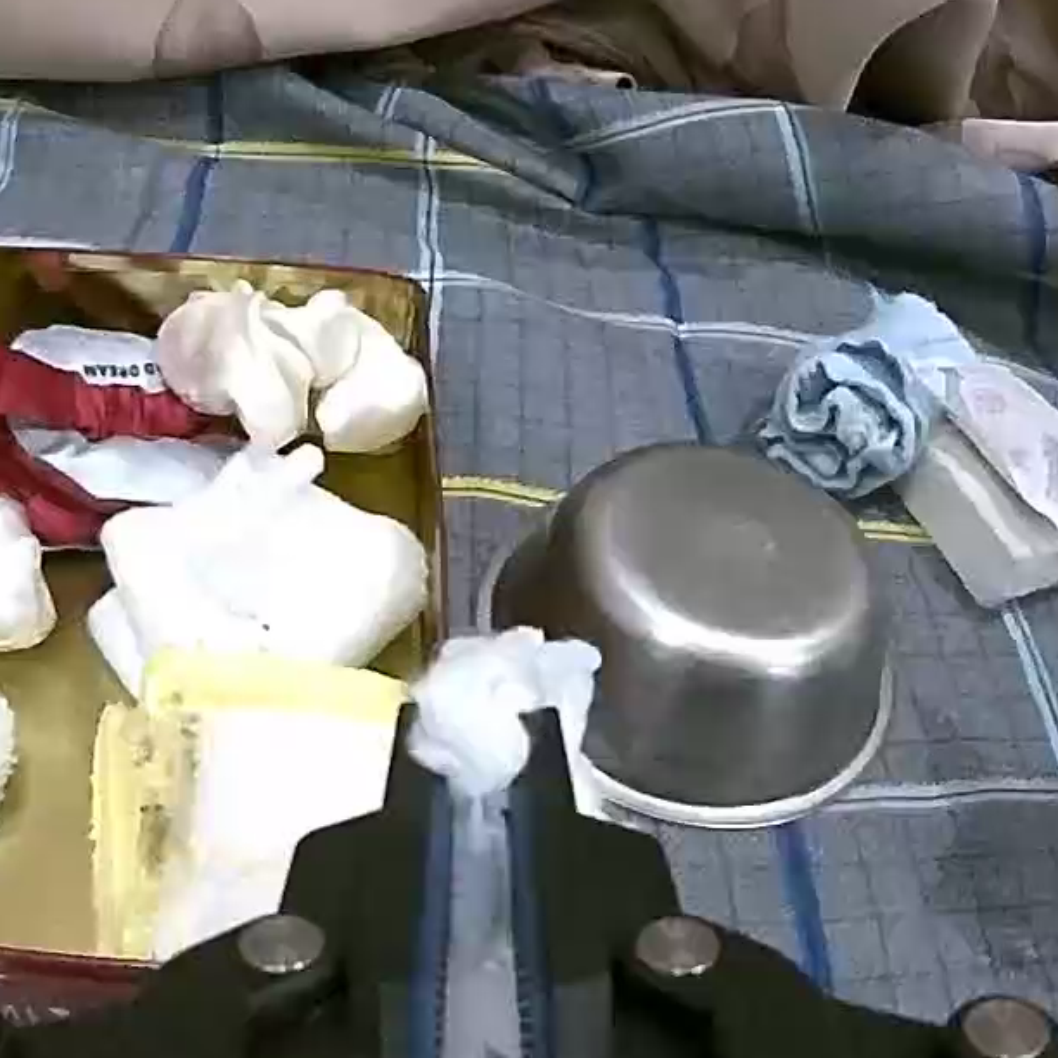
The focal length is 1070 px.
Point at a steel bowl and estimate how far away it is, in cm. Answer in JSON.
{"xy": [716, 586], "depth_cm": 26.8}
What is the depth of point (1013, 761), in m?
0.282
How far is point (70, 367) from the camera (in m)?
0.309
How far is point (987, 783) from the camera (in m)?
0.275
